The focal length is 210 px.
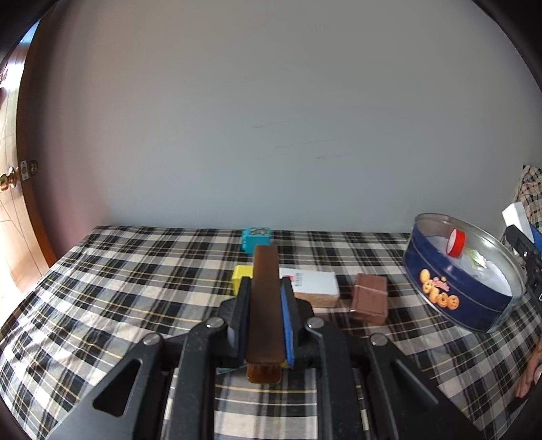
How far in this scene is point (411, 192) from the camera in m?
0.352

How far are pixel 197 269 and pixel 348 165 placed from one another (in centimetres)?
30.7

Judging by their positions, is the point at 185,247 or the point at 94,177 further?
the point at 94,177

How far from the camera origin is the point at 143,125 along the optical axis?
31.7 cm

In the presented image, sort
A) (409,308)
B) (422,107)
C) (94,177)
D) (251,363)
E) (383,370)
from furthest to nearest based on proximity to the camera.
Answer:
(94,177) > (422,107) > (409,308) > (251,363) > (383,370)

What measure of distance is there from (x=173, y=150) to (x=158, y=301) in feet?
0.884

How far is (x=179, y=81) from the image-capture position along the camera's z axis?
0.281 m

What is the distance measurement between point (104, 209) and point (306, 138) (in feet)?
1.574

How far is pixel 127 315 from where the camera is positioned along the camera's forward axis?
188 mm

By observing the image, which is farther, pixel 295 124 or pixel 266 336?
pixel 295 124

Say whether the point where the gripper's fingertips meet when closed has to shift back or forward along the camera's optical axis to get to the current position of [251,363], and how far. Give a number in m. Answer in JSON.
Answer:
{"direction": "back", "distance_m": 0.057}

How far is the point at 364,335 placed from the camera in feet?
0.584

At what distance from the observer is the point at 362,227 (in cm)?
39.0

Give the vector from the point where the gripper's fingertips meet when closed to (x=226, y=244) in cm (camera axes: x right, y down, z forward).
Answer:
(-6.3, -1.3, 20.7)

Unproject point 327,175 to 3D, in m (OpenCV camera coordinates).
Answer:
(0.112, -0.100, 0.352)

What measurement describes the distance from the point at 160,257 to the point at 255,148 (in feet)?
0.793

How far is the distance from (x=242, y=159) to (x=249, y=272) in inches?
8.20

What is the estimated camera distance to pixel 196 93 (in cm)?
29.4

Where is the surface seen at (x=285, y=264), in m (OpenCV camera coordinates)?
(0.029, 0.047, 0.292)

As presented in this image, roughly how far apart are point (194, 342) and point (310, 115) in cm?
35.6

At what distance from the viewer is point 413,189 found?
13.75 inches

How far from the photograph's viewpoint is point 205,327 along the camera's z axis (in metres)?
0.074

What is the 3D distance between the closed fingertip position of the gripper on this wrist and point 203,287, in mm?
143

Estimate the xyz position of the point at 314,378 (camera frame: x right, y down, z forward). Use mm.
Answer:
(42, 126, 141)

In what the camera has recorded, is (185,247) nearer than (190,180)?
Yes

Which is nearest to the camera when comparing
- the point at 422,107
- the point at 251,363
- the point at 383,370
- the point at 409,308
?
the point at 383,370

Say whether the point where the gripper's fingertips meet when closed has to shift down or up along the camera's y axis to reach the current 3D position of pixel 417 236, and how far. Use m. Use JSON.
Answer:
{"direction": "up", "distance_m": 0.027}
